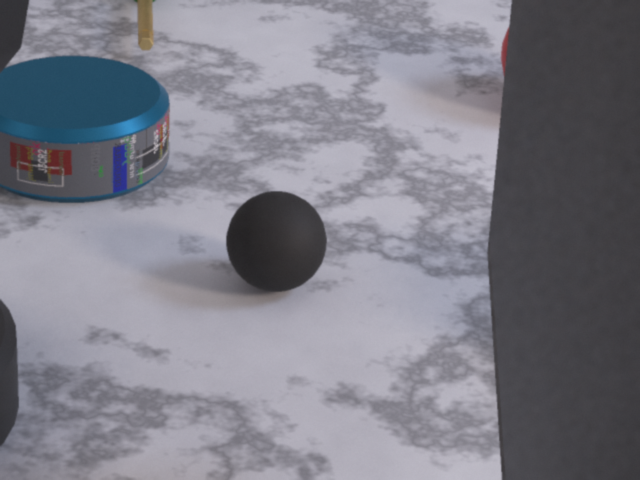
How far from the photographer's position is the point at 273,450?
703 mm

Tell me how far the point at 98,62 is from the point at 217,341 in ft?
0.63

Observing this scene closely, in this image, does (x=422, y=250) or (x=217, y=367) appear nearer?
(x=217, y=367)

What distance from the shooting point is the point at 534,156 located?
50.9cm

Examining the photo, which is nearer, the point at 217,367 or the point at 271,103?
the point at 217,367

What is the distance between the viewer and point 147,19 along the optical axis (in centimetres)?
100.5

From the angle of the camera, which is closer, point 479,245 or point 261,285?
point 261,285

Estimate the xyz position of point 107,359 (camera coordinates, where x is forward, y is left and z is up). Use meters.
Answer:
(0.751, 0.079, -0.045)

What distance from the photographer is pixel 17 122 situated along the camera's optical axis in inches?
33.30

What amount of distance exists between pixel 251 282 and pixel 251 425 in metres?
0.09

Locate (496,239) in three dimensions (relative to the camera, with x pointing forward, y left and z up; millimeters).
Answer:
(625, -55, 0)

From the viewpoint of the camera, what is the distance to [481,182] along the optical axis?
2.932 feet

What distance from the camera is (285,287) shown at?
78.8cm

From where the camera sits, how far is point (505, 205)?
0.60 meters

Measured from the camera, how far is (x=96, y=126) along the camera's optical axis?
845mm

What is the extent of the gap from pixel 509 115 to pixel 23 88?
332 millimetres

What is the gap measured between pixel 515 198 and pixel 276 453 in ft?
0.59

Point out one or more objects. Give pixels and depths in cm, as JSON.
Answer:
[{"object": "can", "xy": [81, 129], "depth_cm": 84.3}]
